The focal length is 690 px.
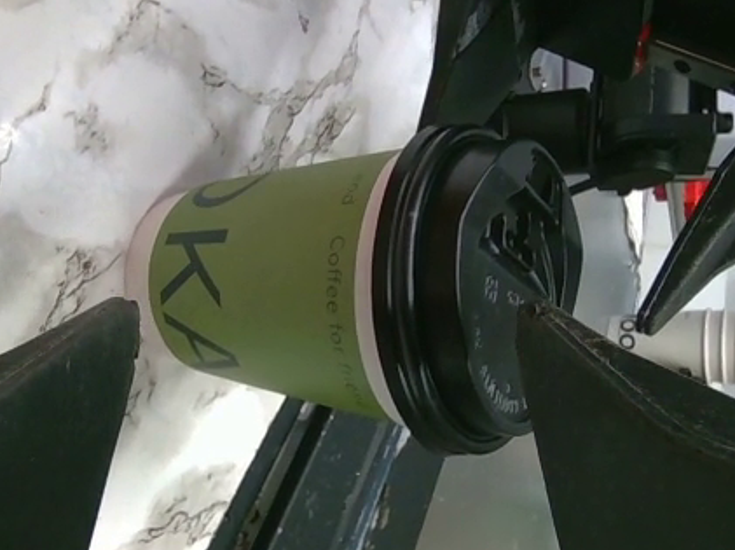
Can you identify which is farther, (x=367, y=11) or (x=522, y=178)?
(x=367, y=11)

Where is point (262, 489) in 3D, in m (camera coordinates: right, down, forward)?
(-0.045, 0.091, 0.296)

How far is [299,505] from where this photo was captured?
0.31 meters

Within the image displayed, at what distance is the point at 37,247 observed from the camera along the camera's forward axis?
19.3cm

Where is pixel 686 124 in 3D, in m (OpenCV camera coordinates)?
(0.193, -0.091, 0.410)

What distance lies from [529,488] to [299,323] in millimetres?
480

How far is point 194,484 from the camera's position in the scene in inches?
9.89

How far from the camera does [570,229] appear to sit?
205 millimetres

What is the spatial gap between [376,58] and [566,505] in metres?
0.29

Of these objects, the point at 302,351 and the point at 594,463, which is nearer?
the point at 594,463

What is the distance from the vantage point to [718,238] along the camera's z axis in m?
0.18

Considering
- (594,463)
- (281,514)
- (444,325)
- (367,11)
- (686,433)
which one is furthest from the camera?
(367,11)

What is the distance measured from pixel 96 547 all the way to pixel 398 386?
4.78 inches

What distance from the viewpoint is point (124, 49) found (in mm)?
216

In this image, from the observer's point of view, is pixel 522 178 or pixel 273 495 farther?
pixel 273 495

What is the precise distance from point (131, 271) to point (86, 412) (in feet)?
0.34

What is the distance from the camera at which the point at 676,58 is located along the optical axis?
229mm

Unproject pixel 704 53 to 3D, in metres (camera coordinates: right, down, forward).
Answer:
(0.112, -0.073, 0.223)

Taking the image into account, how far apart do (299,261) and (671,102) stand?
1.097 ft

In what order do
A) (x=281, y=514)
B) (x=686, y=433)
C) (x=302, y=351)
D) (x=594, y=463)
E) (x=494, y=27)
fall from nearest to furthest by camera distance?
(x=686, y=433) < (x=594, y=463) < (x=302, y=351) < (x=494, y=27) < (x=281, y=514)

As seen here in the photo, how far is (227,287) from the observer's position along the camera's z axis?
0.19 meters

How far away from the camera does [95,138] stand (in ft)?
0.68

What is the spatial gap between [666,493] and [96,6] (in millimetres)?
204
